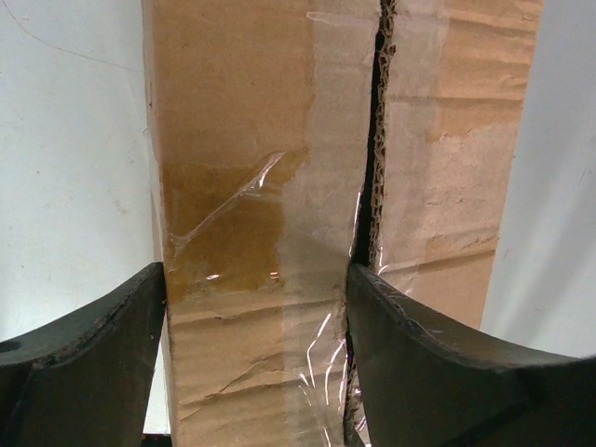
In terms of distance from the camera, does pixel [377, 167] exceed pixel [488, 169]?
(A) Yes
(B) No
(B)
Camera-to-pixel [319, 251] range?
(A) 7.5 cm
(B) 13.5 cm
(B)
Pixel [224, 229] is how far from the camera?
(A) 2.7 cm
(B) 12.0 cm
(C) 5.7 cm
(B)
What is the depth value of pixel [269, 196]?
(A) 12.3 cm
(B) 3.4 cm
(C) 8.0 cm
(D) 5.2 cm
(A)
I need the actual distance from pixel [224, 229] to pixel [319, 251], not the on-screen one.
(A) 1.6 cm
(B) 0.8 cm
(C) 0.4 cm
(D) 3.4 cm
(D)
